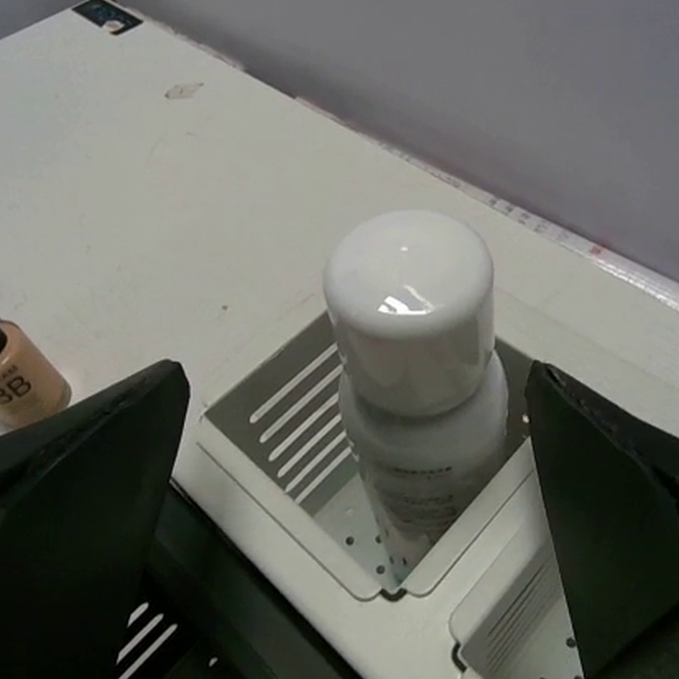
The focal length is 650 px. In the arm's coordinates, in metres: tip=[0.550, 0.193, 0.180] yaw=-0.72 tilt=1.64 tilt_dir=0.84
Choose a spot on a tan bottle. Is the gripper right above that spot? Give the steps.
Tan bottle: at (9, 382)
Going straight down, the gripper lands at: (354, 378)
Offset right in the image ≈ -0.192 m
Offset up in the image ≈ 0.098 m
Image right, in the arm's axes = (cos(yaw), sin(yaw)) = (cos(-0.72), sin(-0.72)) = (0.752, -0.659)
Image up, in the arm's axes = (-sin(yaw), cos(yaw)) = (0.659, 0.752)
Move = offset right * image right + offset up * image up = -0.192 * (0.752, -0.659) + 0.098 * (0.659, 0.752) = (-0.080, 0.200) m
Target = tip + move = (0.550, 0.193) + (-0.080, 0.200) = (0.470, 0.393) m
Length of the move = sqrt((-0.080)^2 + 0.200^2) = 0.215 m
Lined up (within 0.02 m)? 0.215 >= 0.02, so no
